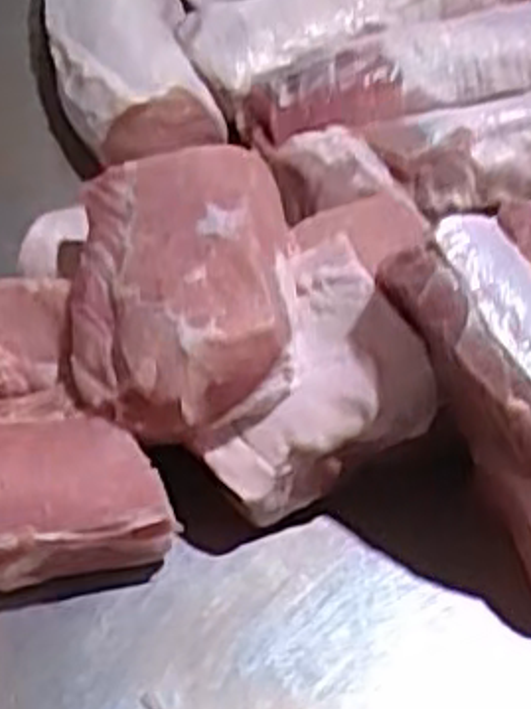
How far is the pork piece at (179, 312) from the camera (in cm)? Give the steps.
Edges: (181, 149), (181, 442)
True span ≈ 17.5 cm
Apparent span = 442 − 149 = 293 px
Focal length ≈ 1140 px
Distance from the camera = focal length × true span / apparent span = 1140 × 17.5 / 293 = 68.1 cm
